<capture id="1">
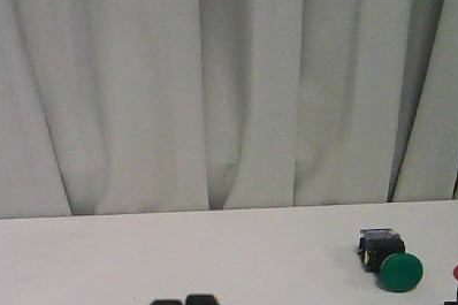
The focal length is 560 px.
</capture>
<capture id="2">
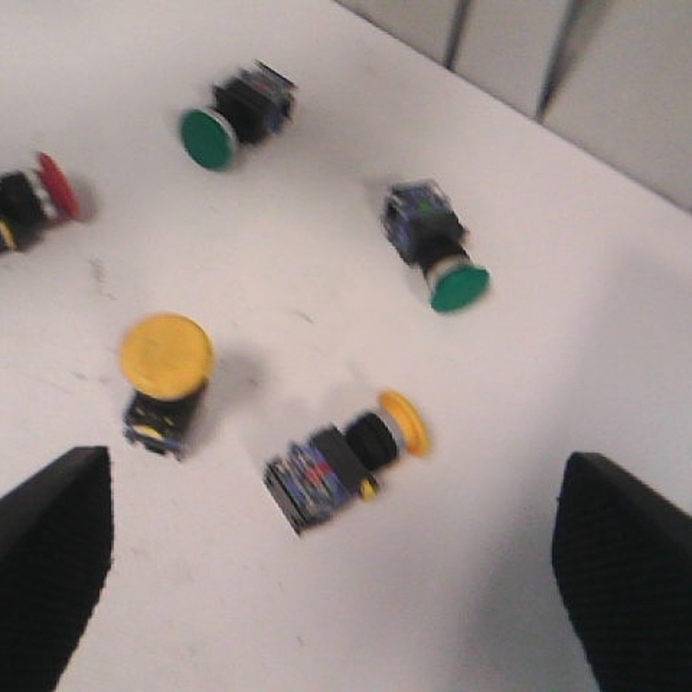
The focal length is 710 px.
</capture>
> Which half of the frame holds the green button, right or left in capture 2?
left
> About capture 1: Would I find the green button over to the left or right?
right
